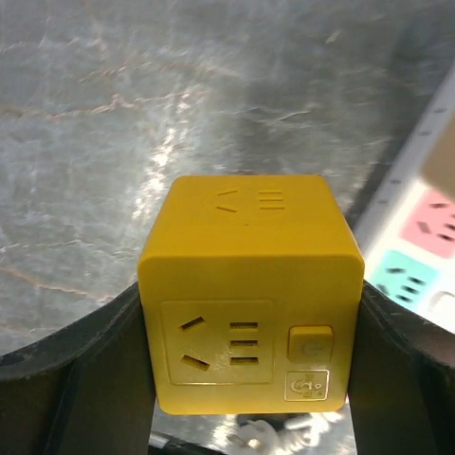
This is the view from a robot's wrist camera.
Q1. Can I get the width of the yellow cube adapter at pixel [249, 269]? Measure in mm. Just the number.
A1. 56

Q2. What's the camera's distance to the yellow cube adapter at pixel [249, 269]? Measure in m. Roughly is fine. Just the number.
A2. 0.10

